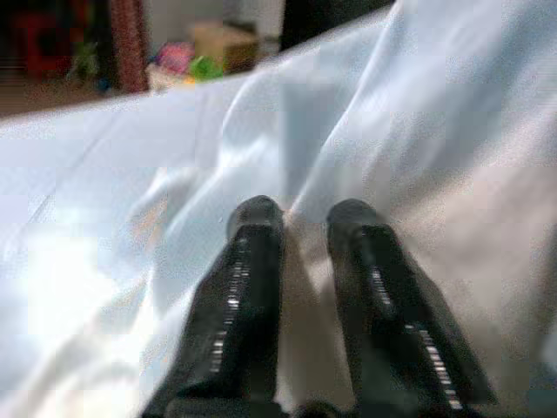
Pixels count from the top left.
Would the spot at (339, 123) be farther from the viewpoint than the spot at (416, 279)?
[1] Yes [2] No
1
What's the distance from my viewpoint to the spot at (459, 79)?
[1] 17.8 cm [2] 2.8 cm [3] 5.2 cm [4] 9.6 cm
4
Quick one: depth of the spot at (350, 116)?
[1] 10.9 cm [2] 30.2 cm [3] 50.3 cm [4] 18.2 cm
1
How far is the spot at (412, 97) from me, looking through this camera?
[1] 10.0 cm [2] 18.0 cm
1
